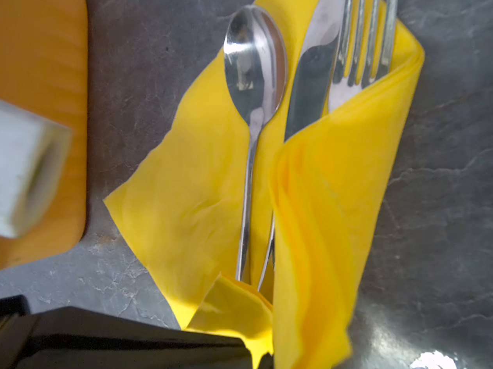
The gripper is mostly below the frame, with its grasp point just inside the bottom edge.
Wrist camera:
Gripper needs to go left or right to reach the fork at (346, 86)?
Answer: right
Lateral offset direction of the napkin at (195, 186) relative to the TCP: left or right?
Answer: left
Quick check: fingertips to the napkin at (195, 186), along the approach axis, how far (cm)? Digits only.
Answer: 9.3
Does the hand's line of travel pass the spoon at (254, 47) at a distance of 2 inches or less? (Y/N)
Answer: N
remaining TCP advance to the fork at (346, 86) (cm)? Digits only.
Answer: 6.1
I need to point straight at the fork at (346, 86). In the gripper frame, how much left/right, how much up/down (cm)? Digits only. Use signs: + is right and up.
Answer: (3.1, 8.4)
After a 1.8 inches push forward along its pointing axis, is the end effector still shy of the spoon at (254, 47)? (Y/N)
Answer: Y
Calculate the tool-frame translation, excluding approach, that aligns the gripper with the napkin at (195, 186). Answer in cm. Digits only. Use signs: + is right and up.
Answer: (-4.8, 3.0)
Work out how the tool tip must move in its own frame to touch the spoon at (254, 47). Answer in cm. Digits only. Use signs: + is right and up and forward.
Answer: (-0.7, 9.8, 7.3)
